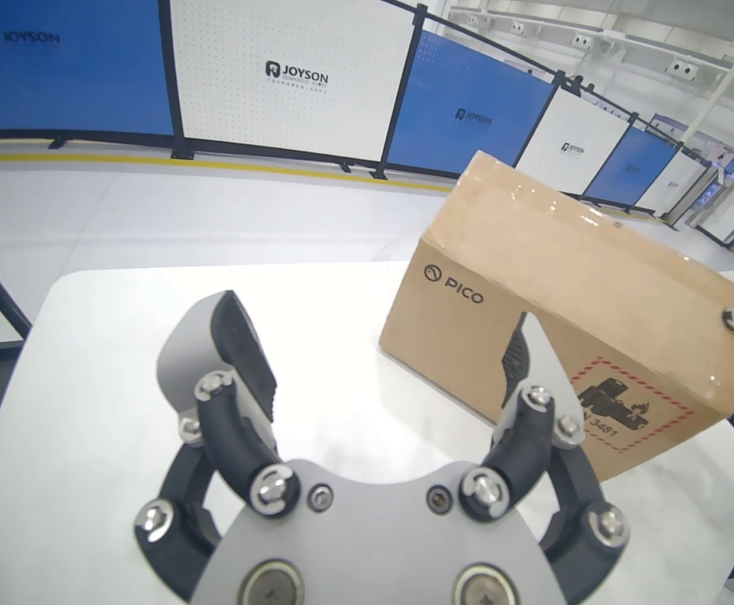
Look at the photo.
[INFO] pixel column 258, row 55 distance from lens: 5.4 feet
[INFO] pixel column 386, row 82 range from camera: 6.4 feet
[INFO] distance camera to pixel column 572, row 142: 8.7 feet
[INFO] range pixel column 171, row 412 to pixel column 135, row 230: 4.9 feet
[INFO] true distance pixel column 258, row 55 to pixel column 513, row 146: 7.4 feet
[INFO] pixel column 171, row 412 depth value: 0.9 feet
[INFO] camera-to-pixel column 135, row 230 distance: 4.4 feet
